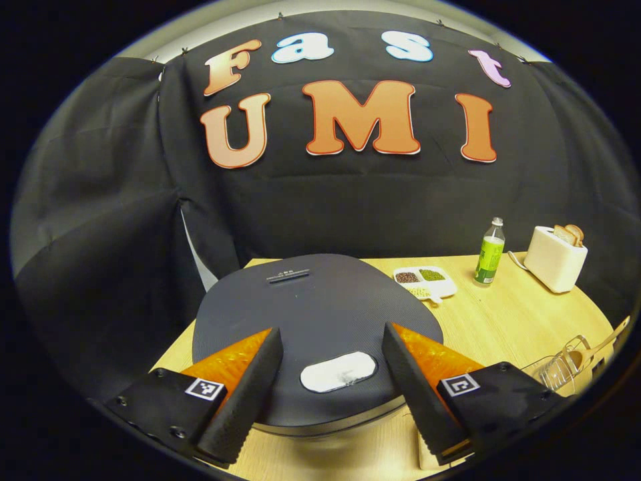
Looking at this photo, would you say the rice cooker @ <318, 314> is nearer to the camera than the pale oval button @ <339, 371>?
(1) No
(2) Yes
1
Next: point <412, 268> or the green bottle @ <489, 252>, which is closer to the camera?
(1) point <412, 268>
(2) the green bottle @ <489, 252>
2
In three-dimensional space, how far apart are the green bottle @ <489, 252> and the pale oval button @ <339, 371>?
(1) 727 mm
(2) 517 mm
2
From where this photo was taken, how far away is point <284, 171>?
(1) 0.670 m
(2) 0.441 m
1
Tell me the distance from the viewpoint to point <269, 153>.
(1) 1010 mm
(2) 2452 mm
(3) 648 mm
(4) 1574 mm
3
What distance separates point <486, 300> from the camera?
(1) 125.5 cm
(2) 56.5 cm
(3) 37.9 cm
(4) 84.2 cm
3
